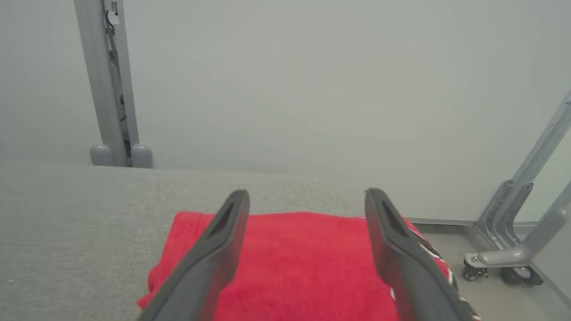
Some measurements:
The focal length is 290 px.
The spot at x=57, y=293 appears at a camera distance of 19.6 cm.
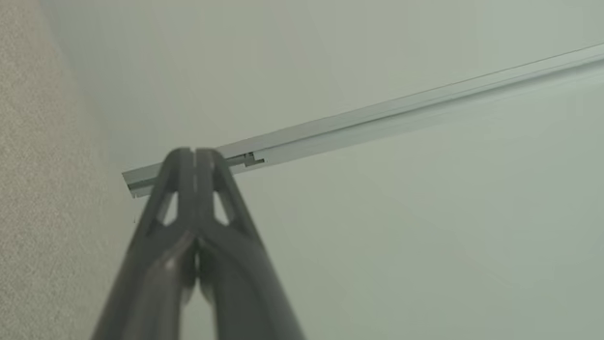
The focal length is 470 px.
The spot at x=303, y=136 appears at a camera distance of 84.5 cm.
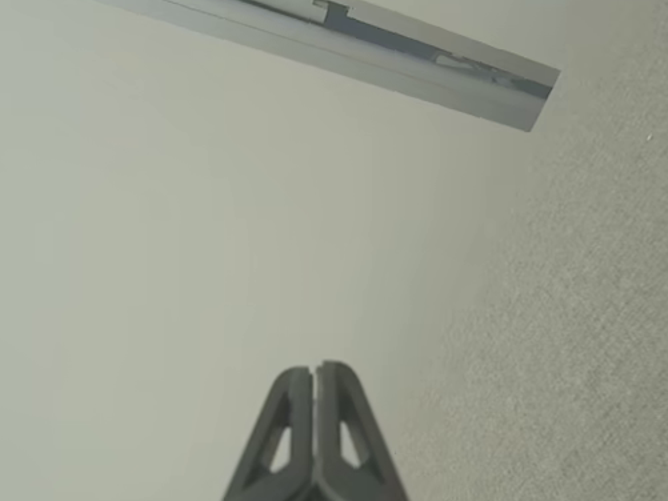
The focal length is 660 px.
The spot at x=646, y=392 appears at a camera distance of 22.7 cm.
